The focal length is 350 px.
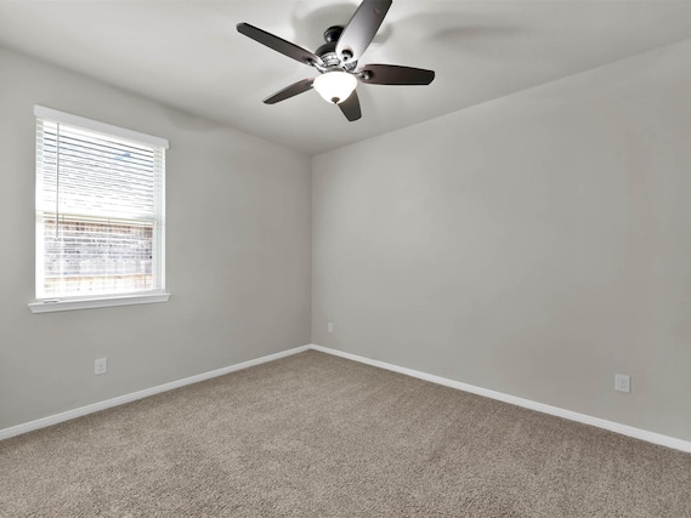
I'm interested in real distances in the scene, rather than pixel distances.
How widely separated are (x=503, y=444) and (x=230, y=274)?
281 cm

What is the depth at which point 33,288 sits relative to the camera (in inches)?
95.3

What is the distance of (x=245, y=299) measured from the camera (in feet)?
12.6

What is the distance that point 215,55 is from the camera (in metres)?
2.39

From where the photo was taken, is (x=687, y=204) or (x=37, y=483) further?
(x=687, y=204)

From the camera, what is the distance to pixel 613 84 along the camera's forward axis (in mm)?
2548

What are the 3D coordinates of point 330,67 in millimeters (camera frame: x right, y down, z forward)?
(-89, -1145, 2113)

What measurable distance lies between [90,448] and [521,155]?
12.3ft

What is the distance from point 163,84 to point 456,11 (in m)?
2.19

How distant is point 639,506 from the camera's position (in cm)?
181

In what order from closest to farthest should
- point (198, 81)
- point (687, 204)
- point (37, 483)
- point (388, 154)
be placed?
point (37, 483) → point (687, 204) → point (198, 81) → point (388, 154)

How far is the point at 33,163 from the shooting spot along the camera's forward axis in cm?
241

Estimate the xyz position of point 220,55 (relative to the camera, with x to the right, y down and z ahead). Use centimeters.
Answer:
(-85, -139, 239)

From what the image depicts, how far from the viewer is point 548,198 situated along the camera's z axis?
9.31 ft

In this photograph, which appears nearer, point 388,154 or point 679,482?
point 679,482

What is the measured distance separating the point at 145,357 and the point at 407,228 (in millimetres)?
2730

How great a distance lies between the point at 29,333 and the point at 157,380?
1.03 metres

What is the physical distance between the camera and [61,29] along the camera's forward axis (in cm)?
213

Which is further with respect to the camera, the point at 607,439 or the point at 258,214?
the point at 258,214

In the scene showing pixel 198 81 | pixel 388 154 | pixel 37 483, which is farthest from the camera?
pixel 388 154

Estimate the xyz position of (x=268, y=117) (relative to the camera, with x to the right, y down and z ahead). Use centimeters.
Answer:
(-74, -137, 341)

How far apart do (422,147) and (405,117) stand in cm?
35

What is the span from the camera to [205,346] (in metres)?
3.47
